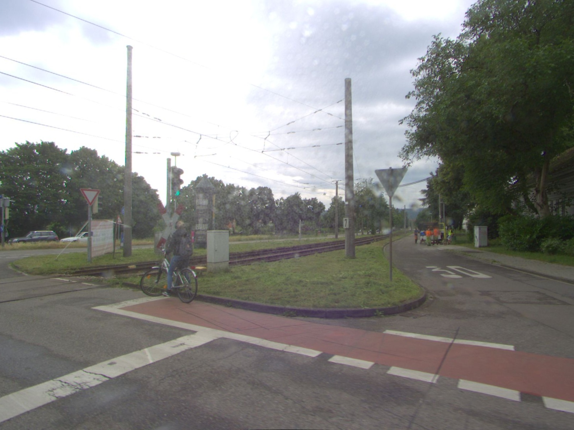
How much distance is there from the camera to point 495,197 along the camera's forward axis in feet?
71.0

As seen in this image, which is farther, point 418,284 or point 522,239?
point 522,239

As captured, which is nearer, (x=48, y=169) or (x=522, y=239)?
(x=522, y=239)

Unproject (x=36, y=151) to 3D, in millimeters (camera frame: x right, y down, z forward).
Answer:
(-34442, -8416, 48316)

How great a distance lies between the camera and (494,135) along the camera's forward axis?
61.4 feet

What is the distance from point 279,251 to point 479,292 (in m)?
17.6

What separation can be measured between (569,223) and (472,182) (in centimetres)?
660

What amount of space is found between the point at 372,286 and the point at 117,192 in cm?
5572

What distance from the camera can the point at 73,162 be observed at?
51.7 m

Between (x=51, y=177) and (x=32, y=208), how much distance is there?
5.01 meters

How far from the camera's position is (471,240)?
31.8 meters

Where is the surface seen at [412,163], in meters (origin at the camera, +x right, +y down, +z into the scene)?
(9.19, -3.62, 25.95)

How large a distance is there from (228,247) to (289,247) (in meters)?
21.3

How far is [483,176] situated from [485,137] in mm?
4147

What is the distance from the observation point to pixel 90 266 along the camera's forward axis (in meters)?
15.2

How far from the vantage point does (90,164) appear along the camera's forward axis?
2089 inches

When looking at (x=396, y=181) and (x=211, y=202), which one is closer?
(x=396, y=181)

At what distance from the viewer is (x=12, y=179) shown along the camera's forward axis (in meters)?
45.3

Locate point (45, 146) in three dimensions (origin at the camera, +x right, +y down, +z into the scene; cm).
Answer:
(-3419, -930, 4987)

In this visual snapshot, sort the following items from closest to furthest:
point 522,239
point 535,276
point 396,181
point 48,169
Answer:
point 396,181 → point 535,276 → point 522,239 → point 48,169

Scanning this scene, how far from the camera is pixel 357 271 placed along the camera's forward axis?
1175 cm

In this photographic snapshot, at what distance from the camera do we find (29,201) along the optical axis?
4588cm

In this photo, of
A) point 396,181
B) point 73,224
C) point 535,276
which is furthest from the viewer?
point 73,224
